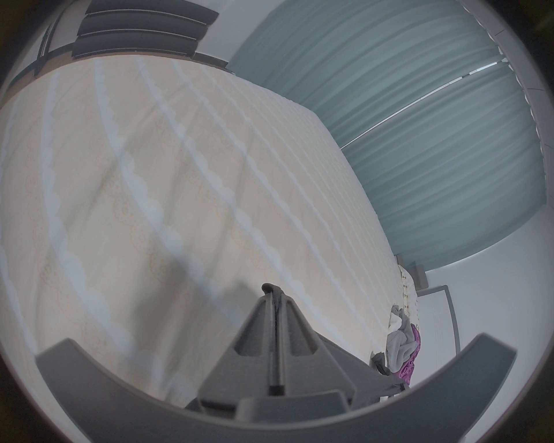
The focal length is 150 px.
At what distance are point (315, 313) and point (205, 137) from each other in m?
0.28

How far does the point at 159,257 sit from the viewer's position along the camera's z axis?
0.313ft

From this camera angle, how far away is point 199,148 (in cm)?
15.8

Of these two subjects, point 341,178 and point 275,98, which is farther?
point 341,178

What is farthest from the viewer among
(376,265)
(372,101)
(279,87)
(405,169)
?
(279,87)

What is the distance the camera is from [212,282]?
118 mm

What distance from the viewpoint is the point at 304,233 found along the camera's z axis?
0.24m

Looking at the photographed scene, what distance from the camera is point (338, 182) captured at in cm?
51.4

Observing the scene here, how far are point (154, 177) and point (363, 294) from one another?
1.511 ft

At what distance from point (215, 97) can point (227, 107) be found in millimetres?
33

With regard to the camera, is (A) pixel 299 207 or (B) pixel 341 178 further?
(B) pixel 341 178

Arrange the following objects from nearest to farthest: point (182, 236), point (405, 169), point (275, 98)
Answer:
point (182, 236) → point (275, 98) → point (405, 169)

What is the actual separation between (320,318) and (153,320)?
207mm

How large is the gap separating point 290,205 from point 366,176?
4.404ft

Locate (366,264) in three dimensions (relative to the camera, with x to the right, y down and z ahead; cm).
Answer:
(28.5, 13.6, 42.0)

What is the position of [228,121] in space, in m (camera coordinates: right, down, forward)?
(-0.080, -0.166, 0.215)

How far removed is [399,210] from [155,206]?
5.639 feet

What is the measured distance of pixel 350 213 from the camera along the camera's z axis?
469 millimetres

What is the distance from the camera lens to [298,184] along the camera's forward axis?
0.28 metres

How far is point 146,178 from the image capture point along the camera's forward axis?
0.348 feet

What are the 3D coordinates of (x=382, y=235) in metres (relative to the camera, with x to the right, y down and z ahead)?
(0.727, 0.098, 0.894)

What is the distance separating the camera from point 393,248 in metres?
1.42

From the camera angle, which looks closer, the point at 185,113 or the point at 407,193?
the point at 185,113
